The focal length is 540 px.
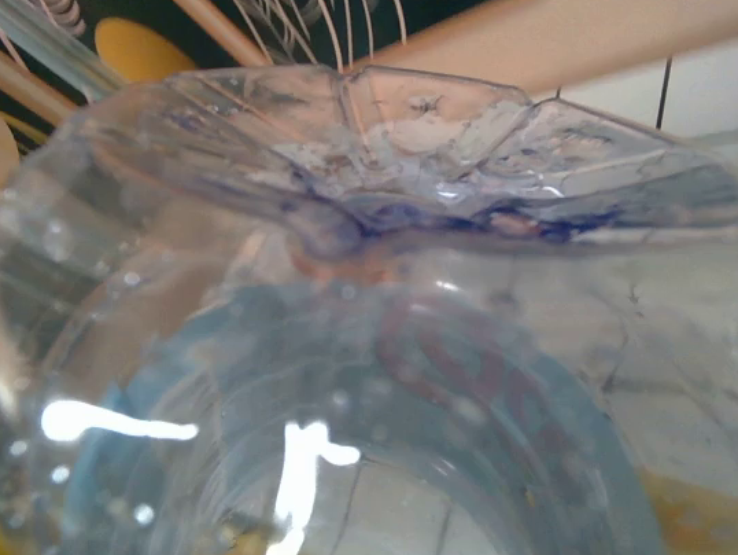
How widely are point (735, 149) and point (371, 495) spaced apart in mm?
420

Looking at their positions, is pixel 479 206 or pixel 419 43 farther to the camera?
pixel 419 43

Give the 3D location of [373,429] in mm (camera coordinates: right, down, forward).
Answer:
(1, 32, 114)

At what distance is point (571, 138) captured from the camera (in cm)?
22.4

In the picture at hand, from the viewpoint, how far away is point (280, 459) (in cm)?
11.2

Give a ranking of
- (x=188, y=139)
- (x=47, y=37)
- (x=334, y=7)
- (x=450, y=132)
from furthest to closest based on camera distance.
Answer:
(x=47, y=37), (x=334, y=7), (x=450, y=132), (x=188, y=139)

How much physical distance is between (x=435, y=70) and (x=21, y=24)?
1.844 feet

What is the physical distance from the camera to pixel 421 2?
0.521 metres

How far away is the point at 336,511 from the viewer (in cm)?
10.8

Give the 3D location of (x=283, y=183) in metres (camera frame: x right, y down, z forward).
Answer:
(-0.031, -0.034, 0.193)

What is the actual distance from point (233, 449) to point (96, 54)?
2.672 feet

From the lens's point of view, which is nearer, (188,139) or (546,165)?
(188,139)

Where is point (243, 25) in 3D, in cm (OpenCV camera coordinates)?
(-14.5, -29.1, 61.9)

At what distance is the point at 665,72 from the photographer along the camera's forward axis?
476 millimetres

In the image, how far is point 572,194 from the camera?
0.718 ft

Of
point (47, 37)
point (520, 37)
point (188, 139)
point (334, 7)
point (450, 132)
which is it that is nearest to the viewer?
point (188, 139)

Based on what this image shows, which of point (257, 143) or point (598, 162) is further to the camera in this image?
point (598, 162)

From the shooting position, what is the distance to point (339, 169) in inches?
7.86

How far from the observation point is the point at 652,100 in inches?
18.55

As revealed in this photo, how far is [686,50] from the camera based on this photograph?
1.570 ft

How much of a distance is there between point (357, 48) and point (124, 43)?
341 millimetres

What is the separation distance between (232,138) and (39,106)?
70.9 centimetres

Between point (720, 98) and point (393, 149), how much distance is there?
0.361m
